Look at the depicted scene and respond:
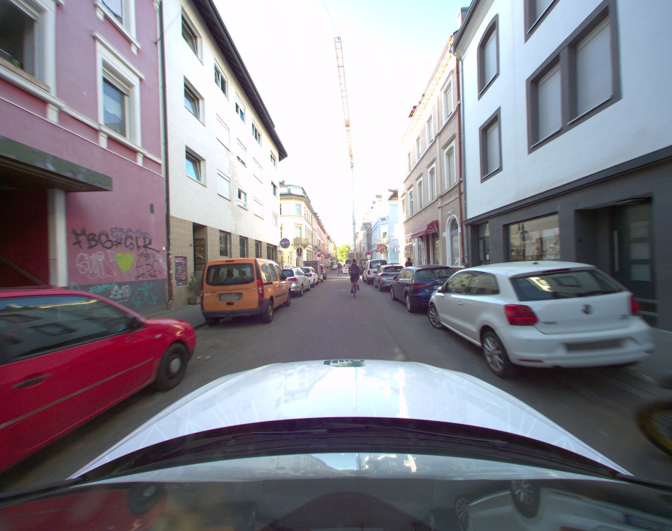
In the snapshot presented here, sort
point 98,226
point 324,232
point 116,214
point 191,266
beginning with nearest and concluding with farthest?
point 98,226
point 116,214
point 191,266
point 324,232

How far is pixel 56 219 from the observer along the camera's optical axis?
214 inches

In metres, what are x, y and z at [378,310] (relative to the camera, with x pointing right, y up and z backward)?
(1.25, -1.49, -8.25)

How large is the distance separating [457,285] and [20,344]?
17.5 feet

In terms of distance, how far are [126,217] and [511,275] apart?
9.28m

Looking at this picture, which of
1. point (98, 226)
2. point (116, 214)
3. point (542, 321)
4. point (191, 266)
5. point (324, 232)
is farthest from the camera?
point (324, 232)

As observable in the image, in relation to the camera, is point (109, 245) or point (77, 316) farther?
point (109, 245)

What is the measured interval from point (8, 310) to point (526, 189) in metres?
10.4

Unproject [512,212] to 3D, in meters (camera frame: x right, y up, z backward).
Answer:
(5.72, 1.68, -8.36)

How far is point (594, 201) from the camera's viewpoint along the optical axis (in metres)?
5.63

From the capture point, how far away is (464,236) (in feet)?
38.1

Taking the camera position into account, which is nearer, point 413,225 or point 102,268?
point 102,268

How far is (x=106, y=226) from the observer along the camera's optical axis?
21.5 feet

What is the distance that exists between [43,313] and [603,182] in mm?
9031

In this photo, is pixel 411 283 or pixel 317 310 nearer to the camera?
pixel 411 283

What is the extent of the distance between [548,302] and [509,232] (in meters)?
7.05

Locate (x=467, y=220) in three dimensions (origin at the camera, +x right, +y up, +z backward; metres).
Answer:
(5.60, 1.91, -11.14)

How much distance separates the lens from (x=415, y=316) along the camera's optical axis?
718cm

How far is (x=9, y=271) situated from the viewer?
5.47 metres

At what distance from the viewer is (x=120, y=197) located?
701cm

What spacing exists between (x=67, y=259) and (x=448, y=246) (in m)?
14.6

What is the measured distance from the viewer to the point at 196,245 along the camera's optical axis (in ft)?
37.9

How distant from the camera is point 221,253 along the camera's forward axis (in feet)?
42.7
